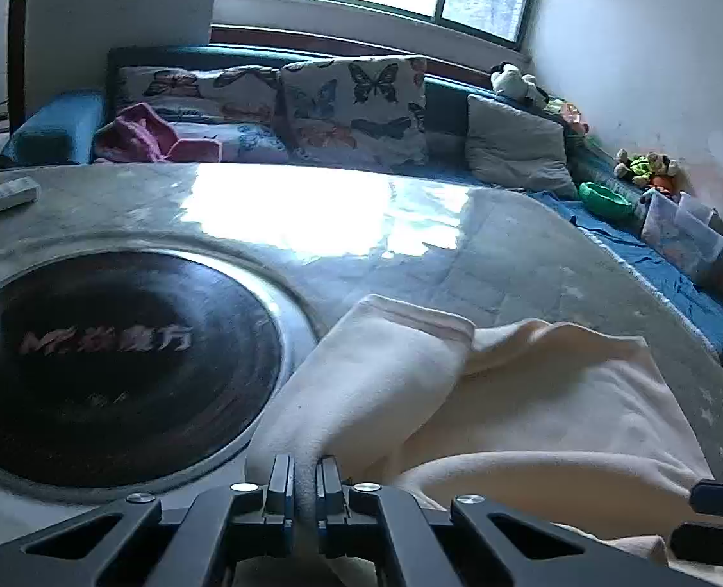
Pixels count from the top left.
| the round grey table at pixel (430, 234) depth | 49.5 cm |
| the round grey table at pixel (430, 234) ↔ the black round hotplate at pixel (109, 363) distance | 34.4 cm |
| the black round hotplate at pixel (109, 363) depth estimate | 24.8 cm |
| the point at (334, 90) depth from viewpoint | 173.8 cm |
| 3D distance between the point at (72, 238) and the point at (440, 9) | 288.4 cm |
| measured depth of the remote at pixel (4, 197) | 36.5 cm |
